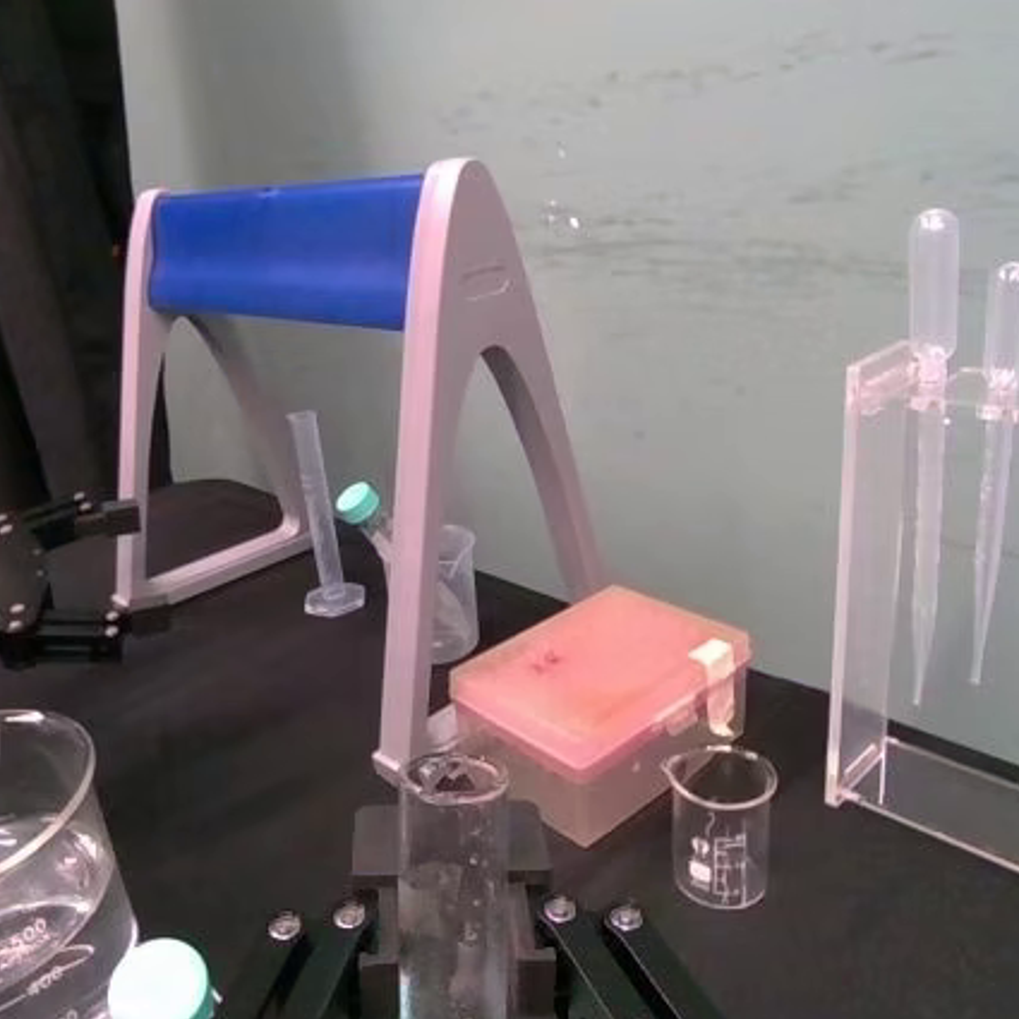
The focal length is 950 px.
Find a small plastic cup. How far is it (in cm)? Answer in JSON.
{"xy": [725, 785], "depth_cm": 36.6}
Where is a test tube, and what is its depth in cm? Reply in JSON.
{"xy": [454, 919], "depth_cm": 14.8}
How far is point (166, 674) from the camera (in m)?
0.580
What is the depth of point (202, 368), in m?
1.416
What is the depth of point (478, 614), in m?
0.599
